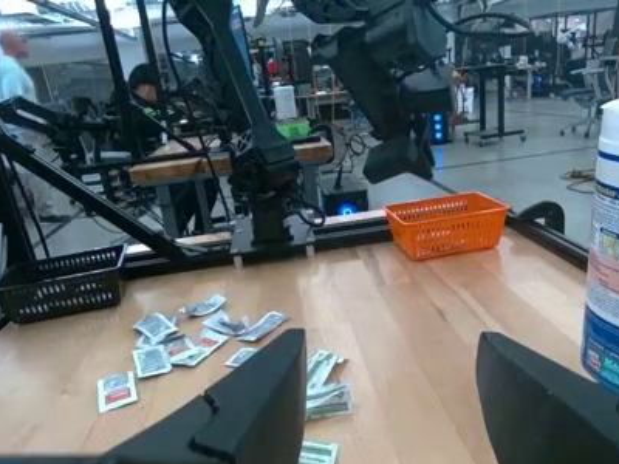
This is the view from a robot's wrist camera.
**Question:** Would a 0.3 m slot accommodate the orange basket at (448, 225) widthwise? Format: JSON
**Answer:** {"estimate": true}

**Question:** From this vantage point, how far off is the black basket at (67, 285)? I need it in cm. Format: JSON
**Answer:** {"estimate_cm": 62.6}

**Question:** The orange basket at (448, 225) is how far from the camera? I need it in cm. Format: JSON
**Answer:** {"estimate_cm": 68.0}

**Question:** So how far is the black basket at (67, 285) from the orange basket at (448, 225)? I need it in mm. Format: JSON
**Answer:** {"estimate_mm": 496}

